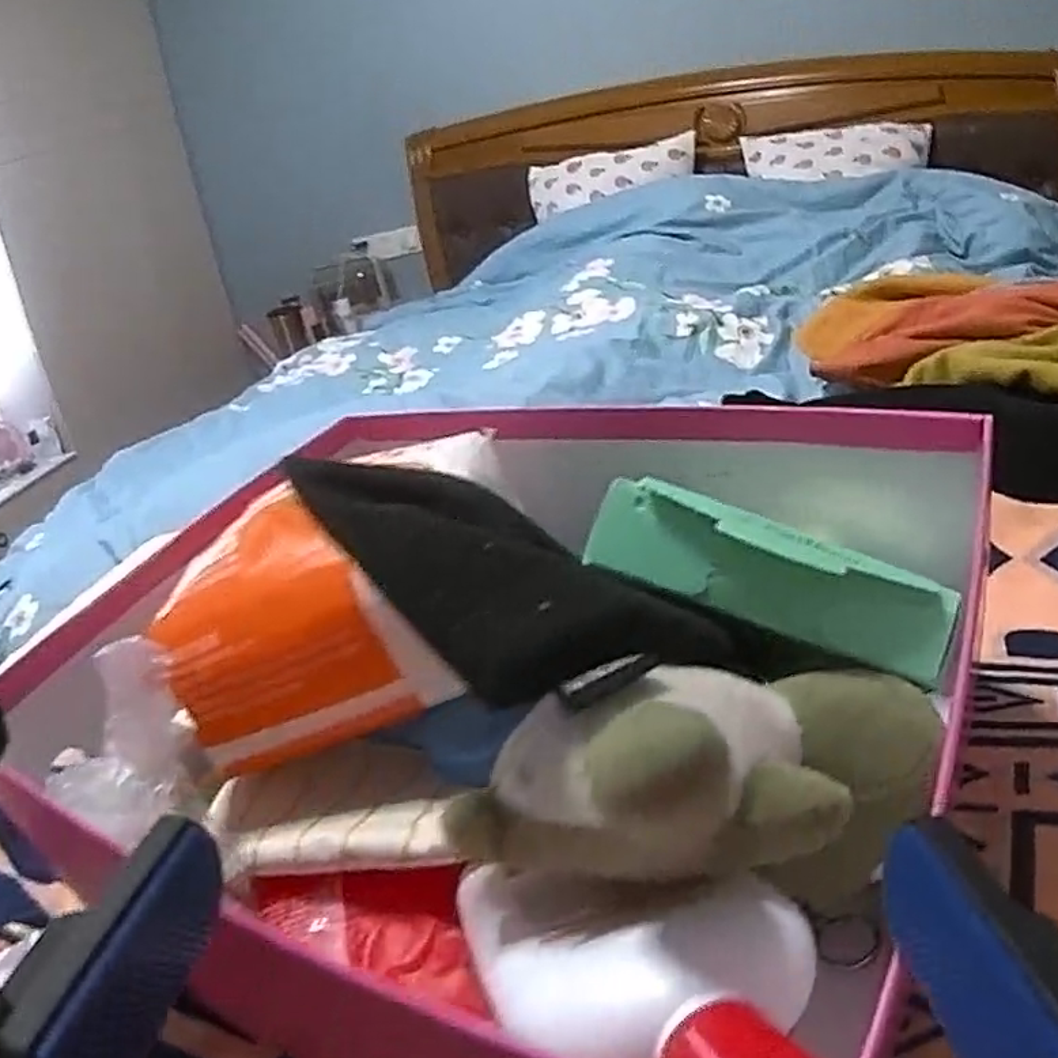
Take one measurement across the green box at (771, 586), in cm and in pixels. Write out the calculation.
True size ≈ 2.7 cm
Edges: (757, 626), (793, 529)
Size in the image = sqrt((793 - 757)^2 + (626 - 529)^2) = 103 px
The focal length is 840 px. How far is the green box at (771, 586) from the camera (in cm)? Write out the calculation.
Distance from the camera = focal length * true size / size in the image = 840 * 2.7 / 103 = 22.0 cm
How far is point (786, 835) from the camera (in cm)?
16.6
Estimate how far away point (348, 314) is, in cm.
232.8
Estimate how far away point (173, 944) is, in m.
0.09
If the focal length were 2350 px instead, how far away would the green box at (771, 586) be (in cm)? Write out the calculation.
Distance from the camera = focal length * true size / size in the image = 2350 * 2.7 / 103 = 61.6 cm
